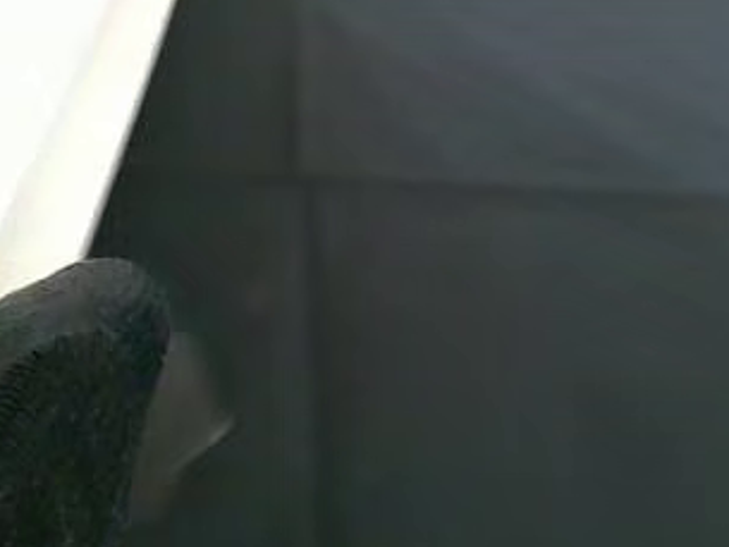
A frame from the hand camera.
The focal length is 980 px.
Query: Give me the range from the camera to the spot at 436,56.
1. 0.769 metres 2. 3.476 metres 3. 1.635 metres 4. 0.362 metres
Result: 4.
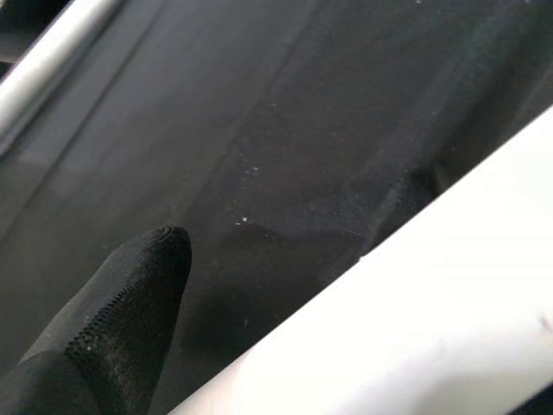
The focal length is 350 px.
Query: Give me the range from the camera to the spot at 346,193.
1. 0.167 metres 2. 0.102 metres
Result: 2.
